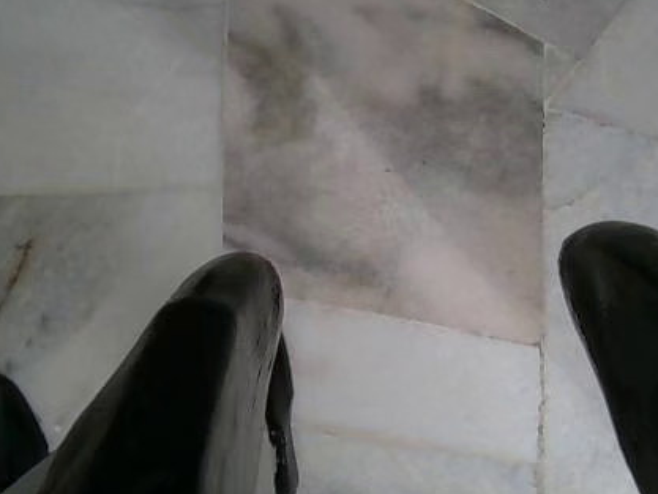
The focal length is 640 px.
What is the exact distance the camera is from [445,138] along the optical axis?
642 millimetres

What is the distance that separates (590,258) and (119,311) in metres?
0.60

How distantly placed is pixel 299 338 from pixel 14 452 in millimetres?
298

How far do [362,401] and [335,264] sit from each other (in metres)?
0.14

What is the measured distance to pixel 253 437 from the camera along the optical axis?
0.276ft

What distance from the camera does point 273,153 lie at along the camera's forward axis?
2.109 ft

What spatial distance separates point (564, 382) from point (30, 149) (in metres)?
0.59

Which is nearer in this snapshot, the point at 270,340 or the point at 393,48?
the point at 270,340

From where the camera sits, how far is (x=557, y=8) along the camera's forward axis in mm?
645

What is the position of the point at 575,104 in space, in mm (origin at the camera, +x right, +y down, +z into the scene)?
(249, -144, 643)

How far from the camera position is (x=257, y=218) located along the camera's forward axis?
2.106ft

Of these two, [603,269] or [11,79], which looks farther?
[11,79]

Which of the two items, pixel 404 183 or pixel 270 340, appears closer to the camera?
pixel 270 340

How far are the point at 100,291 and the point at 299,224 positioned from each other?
8.37 inches

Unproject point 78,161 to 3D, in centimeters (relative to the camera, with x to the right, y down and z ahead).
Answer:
(-25.6, -8.7, 64.5)

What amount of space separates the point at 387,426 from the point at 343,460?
0.182 feet

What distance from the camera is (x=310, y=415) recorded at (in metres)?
0.64

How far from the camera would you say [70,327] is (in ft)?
2.11

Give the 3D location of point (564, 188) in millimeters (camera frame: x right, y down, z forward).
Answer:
(237, -59, 640)

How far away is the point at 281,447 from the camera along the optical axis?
0.63 metres

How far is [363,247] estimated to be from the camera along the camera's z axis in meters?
0.64
